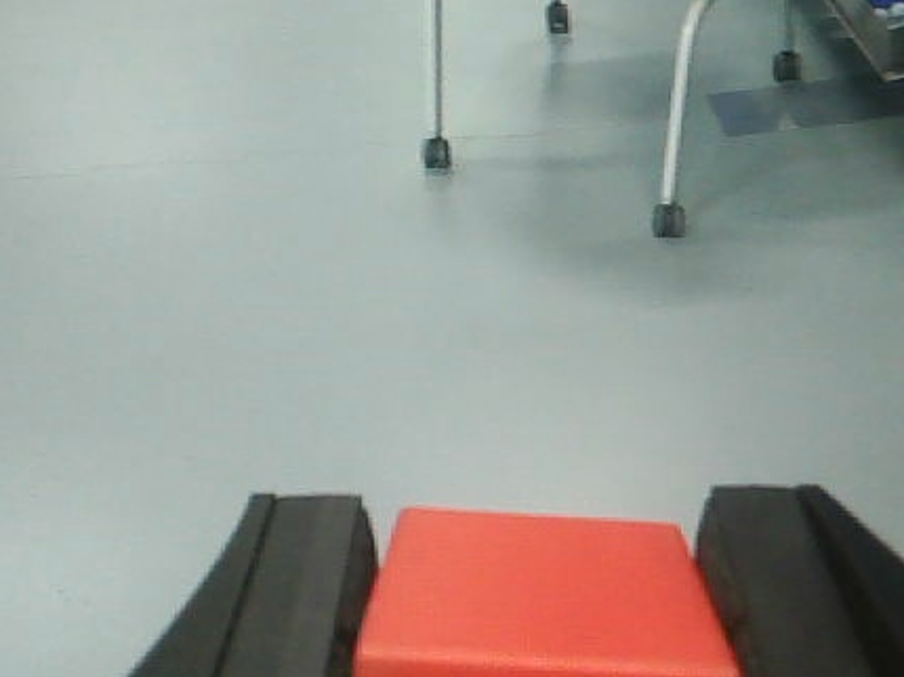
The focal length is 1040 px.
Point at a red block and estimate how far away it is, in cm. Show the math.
Position in the image: (549, 673)
Opposite edges: (356, 664), (734, 664)
Apparent size = 734 - 356 = 378 px
Actual size ≈ 3.7 cm
Distance = focal length × actual size / apparent size = 1040 × 3.7 / 378 = 10.2 cm
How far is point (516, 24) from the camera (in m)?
2.081
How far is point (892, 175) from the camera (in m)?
1.676
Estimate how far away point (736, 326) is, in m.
1.462
